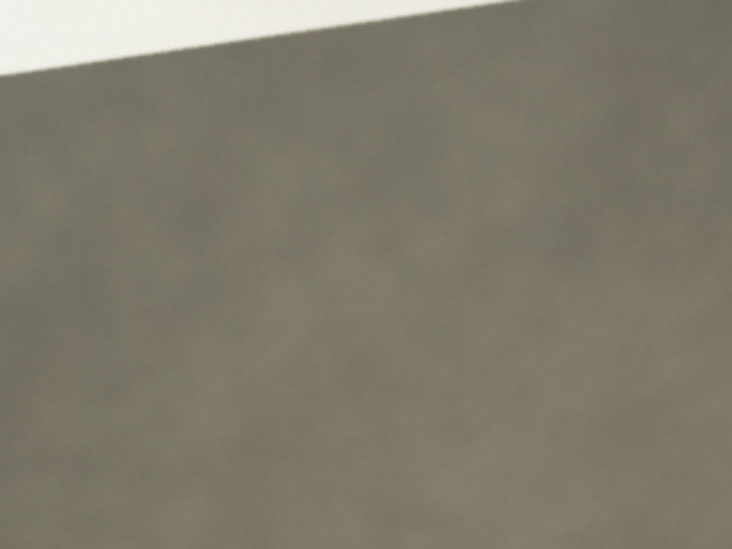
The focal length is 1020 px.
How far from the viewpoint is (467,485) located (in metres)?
0.37

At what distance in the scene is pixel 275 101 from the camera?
26.1cm

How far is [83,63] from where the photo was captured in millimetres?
240

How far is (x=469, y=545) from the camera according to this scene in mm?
388

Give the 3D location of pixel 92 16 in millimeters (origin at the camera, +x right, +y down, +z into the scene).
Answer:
(-72, -68, 264)

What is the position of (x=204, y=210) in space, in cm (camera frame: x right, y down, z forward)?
(-4.4, -1.7, 27.3)

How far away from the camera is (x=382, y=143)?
277 millimetres

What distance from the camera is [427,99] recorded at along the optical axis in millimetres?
273

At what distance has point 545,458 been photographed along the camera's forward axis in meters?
0.37

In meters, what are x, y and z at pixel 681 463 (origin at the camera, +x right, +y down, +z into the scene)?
(0.119, 0.071, 0.396)

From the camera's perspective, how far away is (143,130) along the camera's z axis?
0.26 metres

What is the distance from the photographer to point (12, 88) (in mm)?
238
